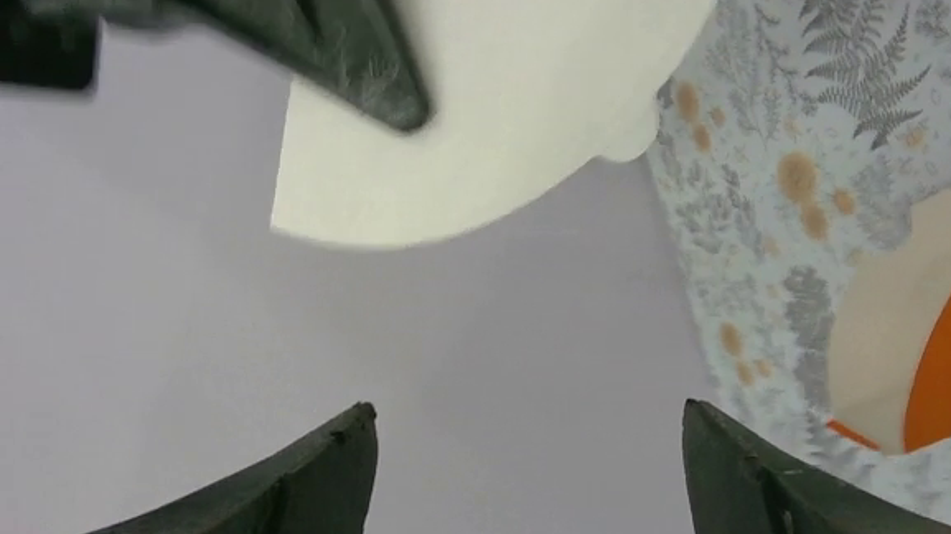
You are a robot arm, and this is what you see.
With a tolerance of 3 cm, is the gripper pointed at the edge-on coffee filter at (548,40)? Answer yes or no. no
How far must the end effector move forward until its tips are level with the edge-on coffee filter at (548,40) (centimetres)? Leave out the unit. 8.8
